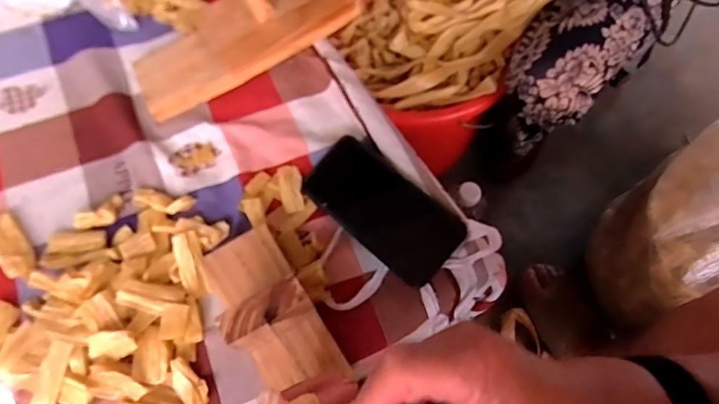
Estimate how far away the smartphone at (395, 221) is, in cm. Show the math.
Edge pixels: (322, 157), (446, 260)
Actual size parallel to the image plane ≈ 15.8 cm
Apparent size = √((446 − 322)² + (260 − 157)²) = 161 px
Focal length ≈ 490 px
Distance = focal length × actual size / apparent size = 490 × 15.8 / 161 = 48.1 cm
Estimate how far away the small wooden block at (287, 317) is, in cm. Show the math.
Edge pixels: (222, 245), (303, 380)
Actual size parallel to the image plane ≈ 13.2 cm
Apparent size = √((303 − 222)² + (380 − 245)²) = 157 px
Distance = focal length × actual size / apparent size = 490 × 13.2 / 157 = 41.2 cm
